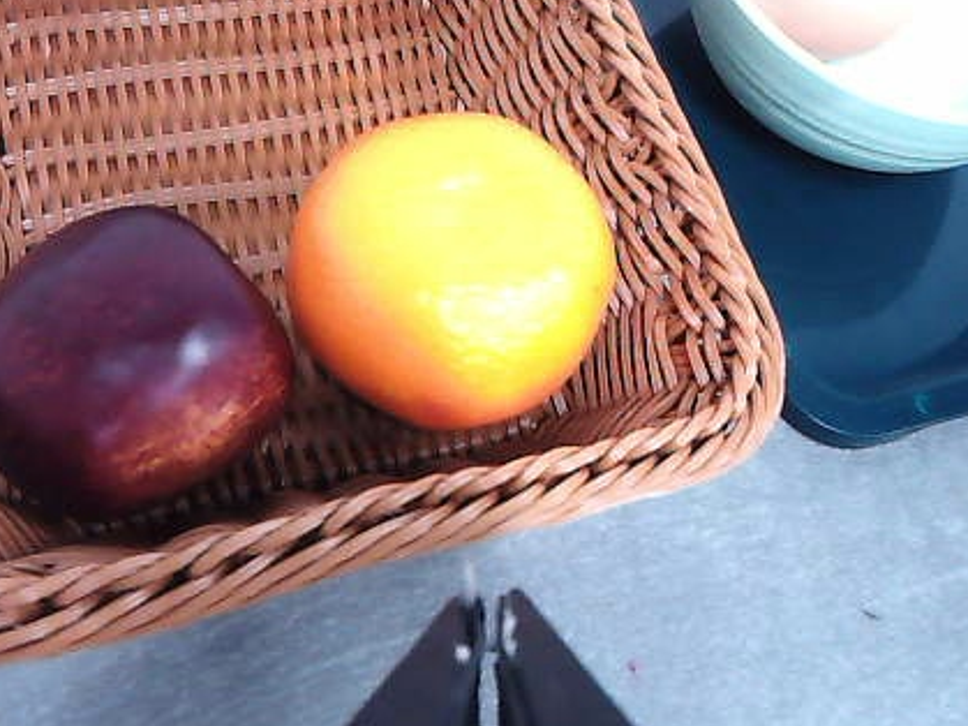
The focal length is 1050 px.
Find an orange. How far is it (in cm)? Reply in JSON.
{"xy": [451, 246], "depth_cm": 22.8}
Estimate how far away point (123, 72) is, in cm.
30.4
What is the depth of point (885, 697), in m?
0.275
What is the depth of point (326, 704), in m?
0.250
